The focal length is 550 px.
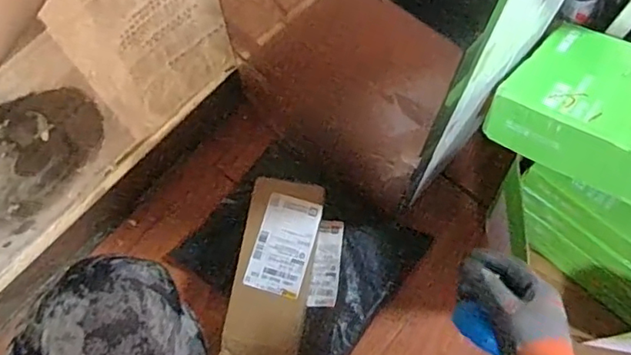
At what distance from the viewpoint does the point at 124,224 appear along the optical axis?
2.760ft

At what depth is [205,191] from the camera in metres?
0.907

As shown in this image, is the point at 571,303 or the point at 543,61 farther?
the point at 571,303

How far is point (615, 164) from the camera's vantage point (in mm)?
596

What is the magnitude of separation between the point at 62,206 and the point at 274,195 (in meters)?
0.271

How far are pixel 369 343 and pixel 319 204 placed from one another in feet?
0.728

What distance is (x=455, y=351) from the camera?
791 millimetres

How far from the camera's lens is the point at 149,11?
0.637m

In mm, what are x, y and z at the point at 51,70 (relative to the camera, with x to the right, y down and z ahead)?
(-267, -109, 577)

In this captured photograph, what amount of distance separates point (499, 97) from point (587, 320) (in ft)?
1.274

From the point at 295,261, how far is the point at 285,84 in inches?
12.09

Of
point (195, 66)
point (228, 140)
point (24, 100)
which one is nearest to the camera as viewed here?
point (24, 100)

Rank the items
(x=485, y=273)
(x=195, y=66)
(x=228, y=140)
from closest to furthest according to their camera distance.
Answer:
(x=485, y=273) < (x=195, y=66) < (x=228, y=140)

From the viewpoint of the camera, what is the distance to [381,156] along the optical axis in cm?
82.0

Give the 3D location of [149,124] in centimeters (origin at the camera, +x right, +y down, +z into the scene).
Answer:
(-22.8, -7.4, 77.7)

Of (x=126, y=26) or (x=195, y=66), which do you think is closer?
(x=126, y=26)

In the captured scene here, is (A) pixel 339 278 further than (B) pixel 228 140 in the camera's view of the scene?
No

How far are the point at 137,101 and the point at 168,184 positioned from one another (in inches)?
7.05

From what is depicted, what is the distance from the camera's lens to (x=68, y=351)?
41.8 cm

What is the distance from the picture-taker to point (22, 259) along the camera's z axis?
735 mm

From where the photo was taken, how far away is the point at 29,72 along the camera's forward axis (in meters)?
0.555

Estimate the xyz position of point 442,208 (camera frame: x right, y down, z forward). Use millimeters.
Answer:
(196, 48, 843)

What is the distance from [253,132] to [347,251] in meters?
0.253
